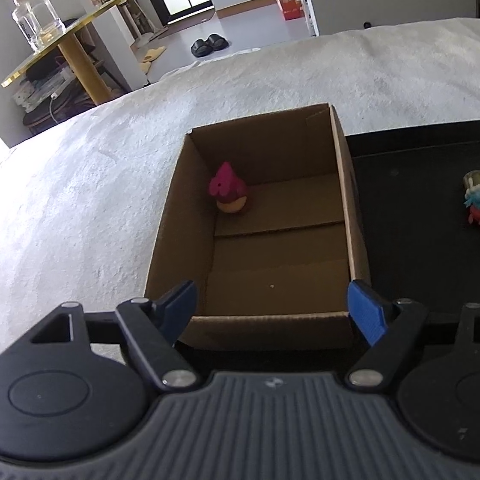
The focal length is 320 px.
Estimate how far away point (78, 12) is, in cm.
118.5
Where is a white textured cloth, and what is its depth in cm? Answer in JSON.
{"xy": [52, 225], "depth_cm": 47.7}
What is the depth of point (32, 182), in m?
0.625
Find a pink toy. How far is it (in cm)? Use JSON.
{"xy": [226, 187], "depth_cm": 29.3}
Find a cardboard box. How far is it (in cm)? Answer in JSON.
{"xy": [271, 270], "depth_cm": 29.7}
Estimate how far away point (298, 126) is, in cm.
29.9
